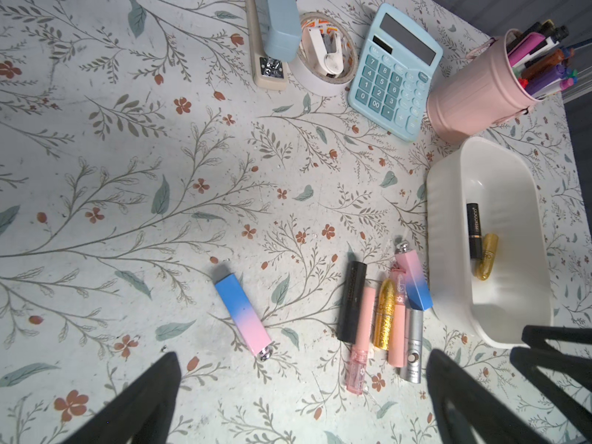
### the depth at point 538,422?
about 36.3 cm

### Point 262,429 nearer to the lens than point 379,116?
yes

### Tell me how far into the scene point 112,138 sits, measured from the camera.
about 22.3 cm

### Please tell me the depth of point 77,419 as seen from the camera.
about 18.4 cm

